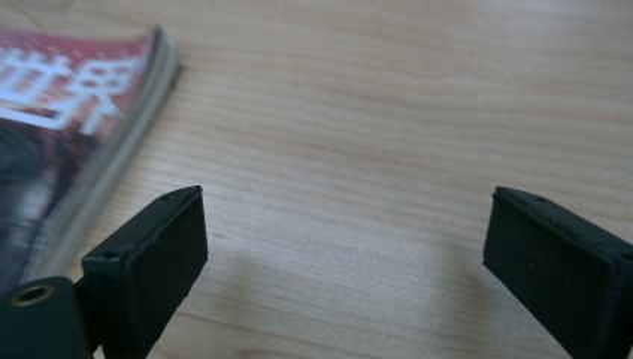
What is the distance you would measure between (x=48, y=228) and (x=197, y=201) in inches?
2.76

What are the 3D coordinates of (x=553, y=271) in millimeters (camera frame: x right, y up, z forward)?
(51, -20, 69)

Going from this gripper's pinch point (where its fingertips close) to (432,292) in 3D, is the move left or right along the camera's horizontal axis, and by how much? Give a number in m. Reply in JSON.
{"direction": "right", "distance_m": 0.031}

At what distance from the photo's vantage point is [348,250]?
0.12m

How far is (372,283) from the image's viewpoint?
0.373 feet

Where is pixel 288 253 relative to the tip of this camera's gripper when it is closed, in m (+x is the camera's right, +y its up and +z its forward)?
(-0.019, -0.021, 0.008)

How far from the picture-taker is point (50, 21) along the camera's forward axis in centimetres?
18.8

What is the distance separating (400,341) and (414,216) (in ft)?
0.15

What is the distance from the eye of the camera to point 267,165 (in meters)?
0.14

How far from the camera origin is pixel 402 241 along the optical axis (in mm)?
120

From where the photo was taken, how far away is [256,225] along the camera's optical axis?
0.411ft

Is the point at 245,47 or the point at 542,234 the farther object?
the point at 245,47

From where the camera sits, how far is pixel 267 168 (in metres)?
0.14

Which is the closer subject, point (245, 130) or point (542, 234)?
point (542, 234)

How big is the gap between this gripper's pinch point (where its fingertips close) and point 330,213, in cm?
1.6

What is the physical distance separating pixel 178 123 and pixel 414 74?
114 mm

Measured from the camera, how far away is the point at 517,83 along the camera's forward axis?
152 mm

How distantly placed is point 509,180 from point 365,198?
59 mm

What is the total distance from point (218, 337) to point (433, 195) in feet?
0.31

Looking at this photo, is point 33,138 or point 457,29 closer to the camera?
point 33,138

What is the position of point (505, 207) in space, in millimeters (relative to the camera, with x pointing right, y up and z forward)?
(48, -7, 82)

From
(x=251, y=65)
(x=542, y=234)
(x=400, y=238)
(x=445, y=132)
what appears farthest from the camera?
(x=251, y=65)

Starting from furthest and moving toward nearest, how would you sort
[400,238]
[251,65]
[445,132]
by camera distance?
[251,65] → [445,132] → [400,238]

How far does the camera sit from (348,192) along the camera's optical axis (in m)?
0.13

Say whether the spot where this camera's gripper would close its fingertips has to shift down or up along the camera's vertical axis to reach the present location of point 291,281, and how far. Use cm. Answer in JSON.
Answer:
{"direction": "down", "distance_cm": 3.0}

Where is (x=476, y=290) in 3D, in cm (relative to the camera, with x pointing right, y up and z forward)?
(5.6, -3.9, 11.1)

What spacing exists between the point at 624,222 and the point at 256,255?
138 millimetres
